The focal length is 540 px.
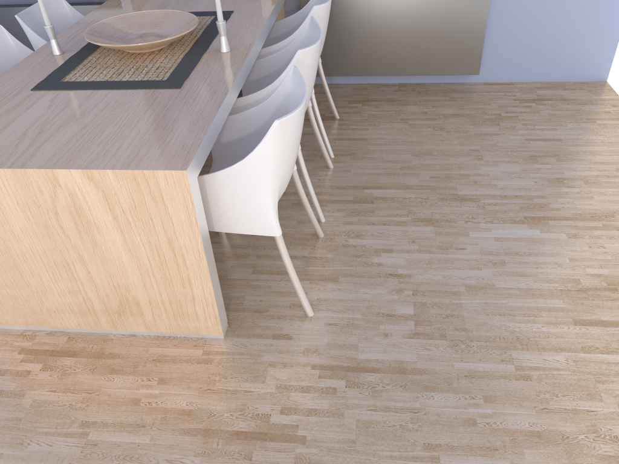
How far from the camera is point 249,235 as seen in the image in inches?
96.2

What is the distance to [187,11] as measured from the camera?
281 centimetres

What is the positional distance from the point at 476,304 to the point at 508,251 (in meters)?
0.37

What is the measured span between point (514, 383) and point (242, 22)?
2.00 m

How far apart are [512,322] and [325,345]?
0.69 meters

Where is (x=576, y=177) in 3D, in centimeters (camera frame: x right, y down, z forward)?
(133, -27, 268)

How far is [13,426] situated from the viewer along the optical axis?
1.72m

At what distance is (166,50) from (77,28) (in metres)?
0.66

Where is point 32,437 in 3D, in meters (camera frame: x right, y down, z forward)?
(-0.87, 0.64, 1.68)

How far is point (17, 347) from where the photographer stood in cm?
198

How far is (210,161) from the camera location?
2995 mm

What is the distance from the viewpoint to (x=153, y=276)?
1799mm

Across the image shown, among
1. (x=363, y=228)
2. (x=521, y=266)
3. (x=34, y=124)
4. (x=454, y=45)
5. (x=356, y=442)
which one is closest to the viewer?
(x=356, y=442)

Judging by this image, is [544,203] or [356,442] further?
[544,203]

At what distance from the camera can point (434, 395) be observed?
1729mm

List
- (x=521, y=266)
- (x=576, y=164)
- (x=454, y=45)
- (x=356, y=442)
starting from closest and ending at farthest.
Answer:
(x=356, y=442) → (x=521, y=266) → (x=576, y=164) → (x=454, y=45)

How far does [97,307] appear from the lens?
6.32 feet

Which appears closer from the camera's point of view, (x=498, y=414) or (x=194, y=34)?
(x=498, y=414)

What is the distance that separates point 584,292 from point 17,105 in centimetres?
223

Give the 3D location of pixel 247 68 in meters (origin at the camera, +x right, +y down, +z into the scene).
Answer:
(-0.26, -0.68, 2.23)

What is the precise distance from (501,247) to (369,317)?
0.70 metres

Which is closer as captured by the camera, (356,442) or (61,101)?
(356,442)

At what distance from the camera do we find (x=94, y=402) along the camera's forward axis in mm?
1773
